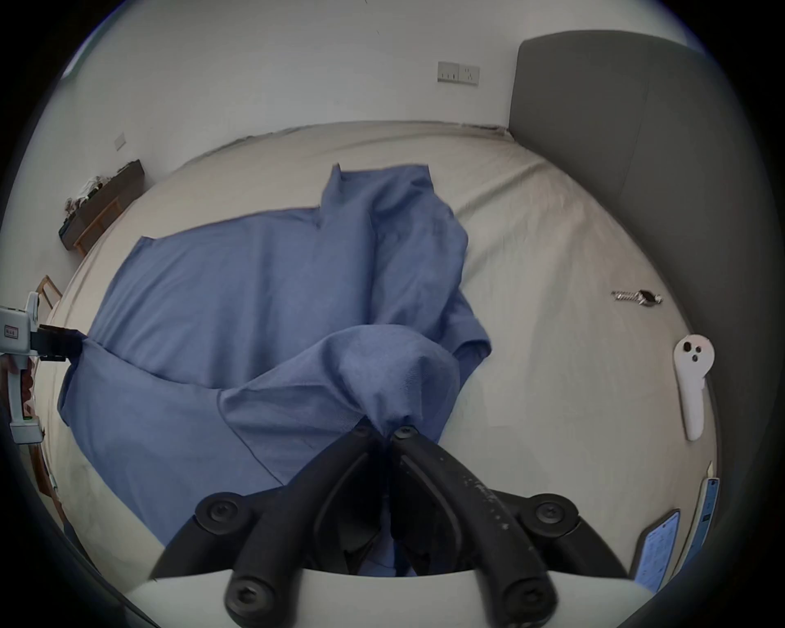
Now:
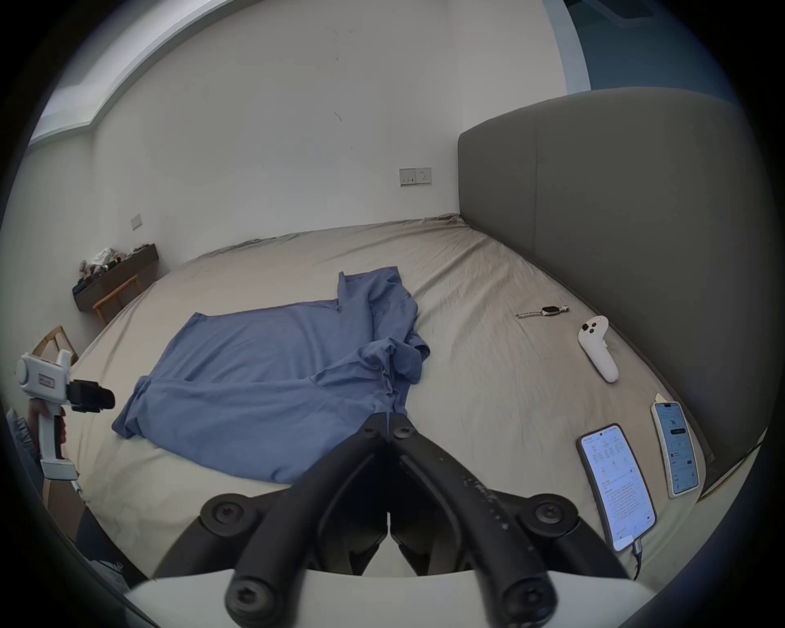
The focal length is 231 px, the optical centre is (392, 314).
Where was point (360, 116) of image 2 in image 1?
[393, 0]
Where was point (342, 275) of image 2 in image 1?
[338, 169]
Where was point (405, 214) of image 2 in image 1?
[438, 114]
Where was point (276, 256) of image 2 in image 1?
[264, 152]
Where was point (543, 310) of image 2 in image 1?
[640, 295]
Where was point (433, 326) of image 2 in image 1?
[492, 281]
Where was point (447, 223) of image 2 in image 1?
[493, 133]
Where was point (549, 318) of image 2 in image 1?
[646, 310]
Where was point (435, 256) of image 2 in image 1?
[484, 165]
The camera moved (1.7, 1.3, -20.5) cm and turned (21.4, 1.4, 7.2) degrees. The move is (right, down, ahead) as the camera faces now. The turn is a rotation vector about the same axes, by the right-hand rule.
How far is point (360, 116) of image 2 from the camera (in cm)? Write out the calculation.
In image 1: (393, 0)
Lens distortion: too large to triangulate
Depth ≈ 92.6 cm
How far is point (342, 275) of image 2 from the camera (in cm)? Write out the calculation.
In image 1: (338, 169)
Lens distortion: too large to triangulate
Depth ≈ 59.0 cm
